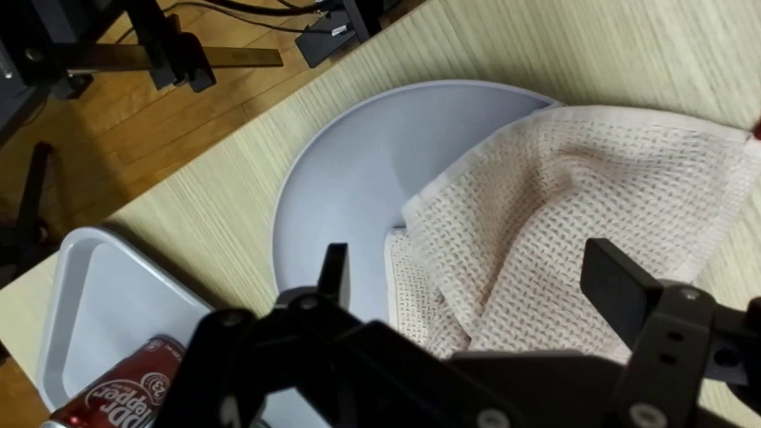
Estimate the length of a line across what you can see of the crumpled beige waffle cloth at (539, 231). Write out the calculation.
Actual span ≈ 16.0 cm
Edge pixels: (403, 227), (723, 238)
Apparent span = √((723 - 403)² + (238 - 227)²) = 320 px
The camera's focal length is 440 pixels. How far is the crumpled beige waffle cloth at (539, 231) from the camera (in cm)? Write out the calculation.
Depth = focal length · actual span / apparent span = 440 · 16.0 / 320 = 22.0 cm
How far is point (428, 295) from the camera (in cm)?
29.6
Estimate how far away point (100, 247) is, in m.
0.389
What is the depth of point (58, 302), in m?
0.429
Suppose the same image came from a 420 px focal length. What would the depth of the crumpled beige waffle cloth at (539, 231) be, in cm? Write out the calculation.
Depth = focal length · actual span / apparent span = 420 · 16.0 / 320 = 21.0 cm
